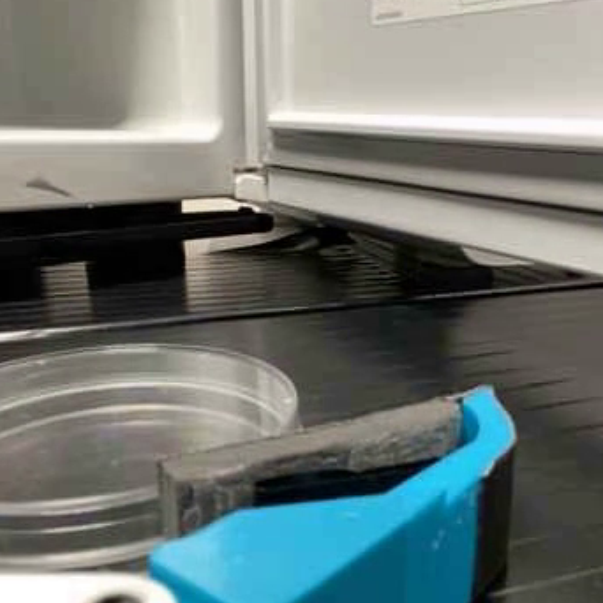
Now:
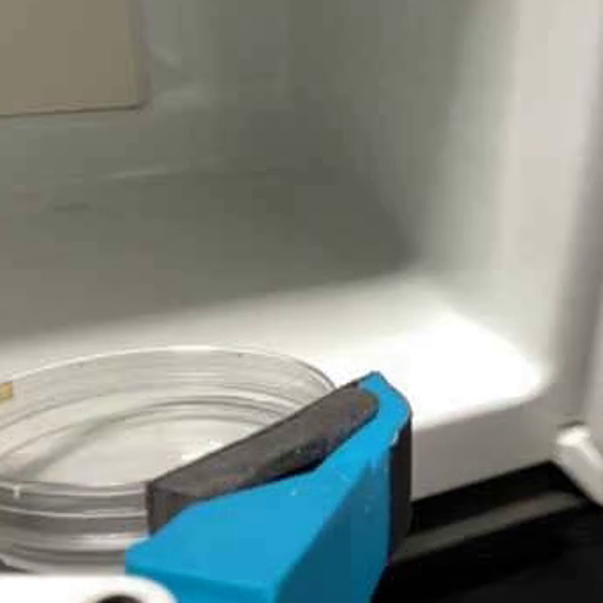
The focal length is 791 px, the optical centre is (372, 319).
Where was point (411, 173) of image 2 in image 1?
[117, 58]
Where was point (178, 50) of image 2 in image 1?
out of view
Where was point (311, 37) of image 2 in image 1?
[28, 2]
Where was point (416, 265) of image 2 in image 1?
[129, 123]
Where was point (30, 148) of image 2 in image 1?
out of view
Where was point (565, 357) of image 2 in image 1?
[227, 107]
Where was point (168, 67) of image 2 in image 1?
out of view
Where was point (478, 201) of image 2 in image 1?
[162, 41]
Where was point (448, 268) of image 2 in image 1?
[151, 106]
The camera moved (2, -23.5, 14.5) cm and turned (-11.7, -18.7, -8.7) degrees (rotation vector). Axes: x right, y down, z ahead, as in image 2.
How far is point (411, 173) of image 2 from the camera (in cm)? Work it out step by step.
In image 1: (117, 58)
Lens distortion: small
Without the rotation = (117, 58) rotated by (11.7, 18.7, 8.7) degrees = (429, -140)
Disparity in y = -140 - 173 = -313 px
Pixels from centre = -140 - 319 = -459 px
Depth = (focal length * move down - pixels from centre * move ahead) / disparity = (791 * (-23.5) - (-459) * 14.5) / (-313) = (-18588.5 - (-6655.5)) / (-313) = -11933 / (-313) = 38.1 cm
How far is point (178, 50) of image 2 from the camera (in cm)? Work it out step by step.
In image 1: out of view, so can't triangulate
Depth by eye: about 46.2 cm
